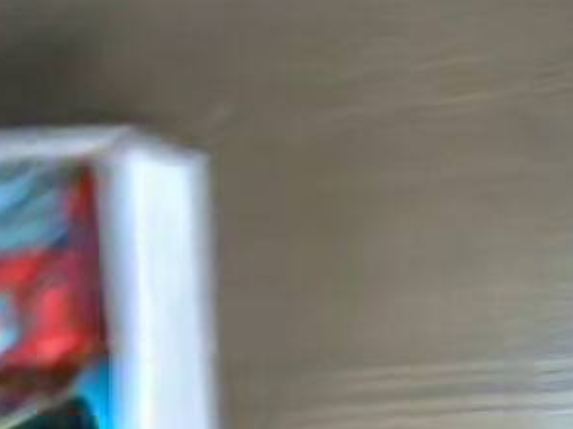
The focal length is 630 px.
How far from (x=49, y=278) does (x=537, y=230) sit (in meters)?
0.251

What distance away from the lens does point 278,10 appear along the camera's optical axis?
36.6 centimetres

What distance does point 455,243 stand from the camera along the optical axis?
0.343 m

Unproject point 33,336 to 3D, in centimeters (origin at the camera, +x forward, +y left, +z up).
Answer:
(32.5, 11.6, -5.8)

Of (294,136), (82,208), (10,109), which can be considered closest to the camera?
(82,208)

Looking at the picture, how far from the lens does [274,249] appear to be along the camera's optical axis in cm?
36.3

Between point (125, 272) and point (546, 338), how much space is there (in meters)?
0.221

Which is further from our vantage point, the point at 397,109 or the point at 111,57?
the point at 111,57

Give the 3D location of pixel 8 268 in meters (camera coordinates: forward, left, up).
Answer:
(0.324, 0.127, -0.025)

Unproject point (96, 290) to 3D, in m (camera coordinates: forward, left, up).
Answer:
(0.335, 0.092, -0.037)

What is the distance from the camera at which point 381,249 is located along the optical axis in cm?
35.1

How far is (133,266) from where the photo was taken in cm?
27.0

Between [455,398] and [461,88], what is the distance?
6.87 inches

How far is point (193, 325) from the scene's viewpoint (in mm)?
343

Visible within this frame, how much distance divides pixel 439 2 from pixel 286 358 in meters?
0.219

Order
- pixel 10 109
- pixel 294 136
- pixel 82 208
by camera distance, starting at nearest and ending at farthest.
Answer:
pixel 82 208, pixel 294 136, pixel 10 109

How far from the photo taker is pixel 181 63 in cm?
37.7

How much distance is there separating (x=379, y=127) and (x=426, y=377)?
0.143 metres

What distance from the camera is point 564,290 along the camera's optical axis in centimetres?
33.1

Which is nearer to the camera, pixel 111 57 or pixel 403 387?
pixel 403 387

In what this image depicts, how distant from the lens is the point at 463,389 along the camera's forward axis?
0.340 m

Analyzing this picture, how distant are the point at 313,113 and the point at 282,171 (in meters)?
0.037

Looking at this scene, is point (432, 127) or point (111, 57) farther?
point (111, 57)
